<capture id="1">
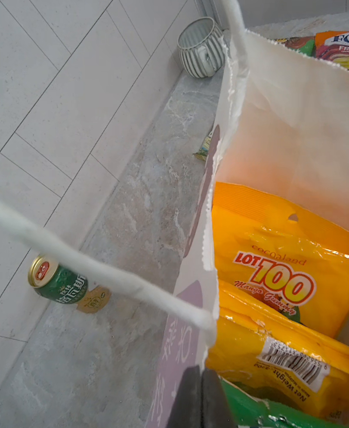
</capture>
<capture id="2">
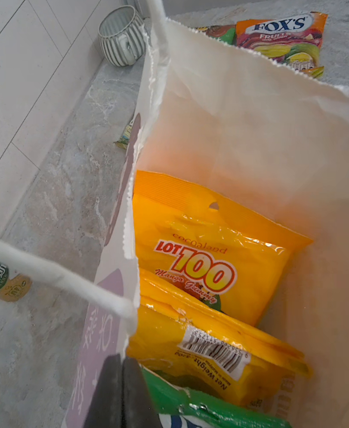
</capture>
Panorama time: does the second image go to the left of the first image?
No
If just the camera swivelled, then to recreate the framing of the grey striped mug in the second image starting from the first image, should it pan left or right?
Right
